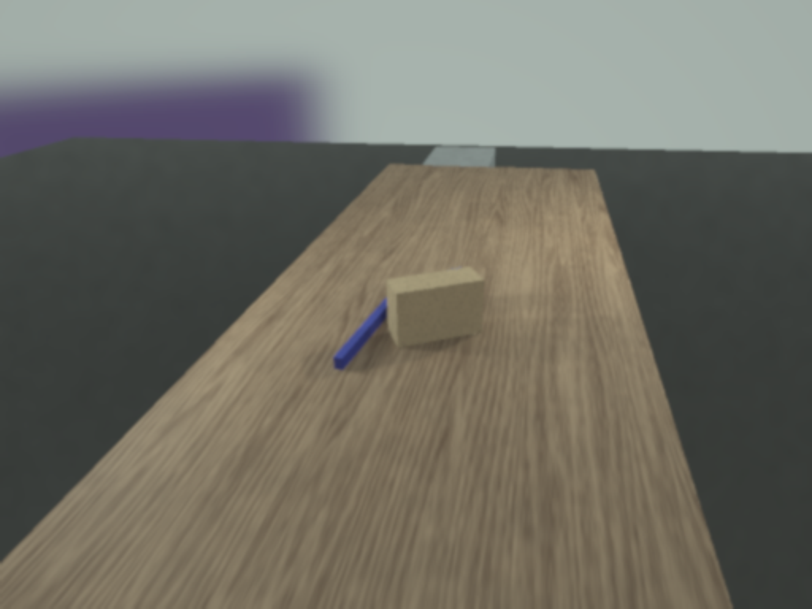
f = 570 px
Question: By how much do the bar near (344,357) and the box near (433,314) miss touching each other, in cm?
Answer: 1.9 centimeters

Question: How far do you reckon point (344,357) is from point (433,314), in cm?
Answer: 14.0 centimeters

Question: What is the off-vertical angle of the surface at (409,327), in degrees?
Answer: 0°

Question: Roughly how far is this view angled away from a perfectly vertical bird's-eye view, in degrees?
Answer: 63°

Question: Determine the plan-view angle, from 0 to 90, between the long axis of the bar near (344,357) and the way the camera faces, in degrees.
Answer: 21°

